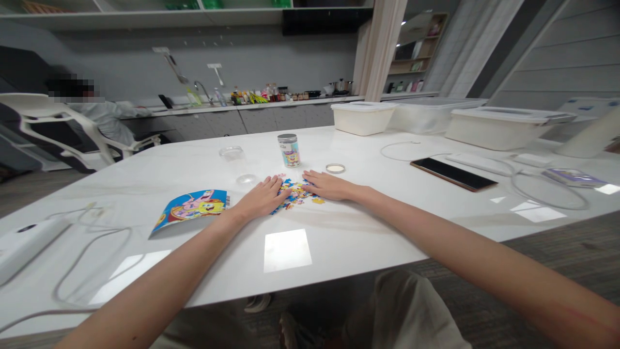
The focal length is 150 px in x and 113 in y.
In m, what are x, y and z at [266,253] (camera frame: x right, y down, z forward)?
(-0.542, 1.389, 2.015)

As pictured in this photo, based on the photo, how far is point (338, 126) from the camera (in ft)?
2.631

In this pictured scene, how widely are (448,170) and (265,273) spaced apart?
2.222 m

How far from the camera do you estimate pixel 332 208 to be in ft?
0.999

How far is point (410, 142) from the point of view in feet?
1.944

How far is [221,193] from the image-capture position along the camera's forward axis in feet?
1.153

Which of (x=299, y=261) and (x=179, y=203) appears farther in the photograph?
(x=299, y=261)

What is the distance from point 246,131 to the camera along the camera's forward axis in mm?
2022

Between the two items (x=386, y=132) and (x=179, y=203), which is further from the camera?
(x=386, y=132)

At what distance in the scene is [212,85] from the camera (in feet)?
6.472

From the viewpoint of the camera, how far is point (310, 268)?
76.35 inches

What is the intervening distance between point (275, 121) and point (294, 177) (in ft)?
6.106

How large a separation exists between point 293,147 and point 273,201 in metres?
0.210

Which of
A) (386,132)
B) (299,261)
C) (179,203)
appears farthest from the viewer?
(299,261)

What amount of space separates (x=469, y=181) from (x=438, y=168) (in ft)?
0.238

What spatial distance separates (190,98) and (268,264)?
299.6 centimetres

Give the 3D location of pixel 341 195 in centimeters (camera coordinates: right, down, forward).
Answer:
(6.8, 5.3, 29.8)

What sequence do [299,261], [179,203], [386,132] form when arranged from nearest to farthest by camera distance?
[179,203] → [386,132] → [299,261]

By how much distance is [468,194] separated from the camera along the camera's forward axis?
0.316 m

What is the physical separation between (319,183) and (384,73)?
6.865ft

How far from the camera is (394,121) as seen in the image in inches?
27.92

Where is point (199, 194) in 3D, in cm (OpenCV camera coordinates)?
(-23.9, 5.6, 33.3)
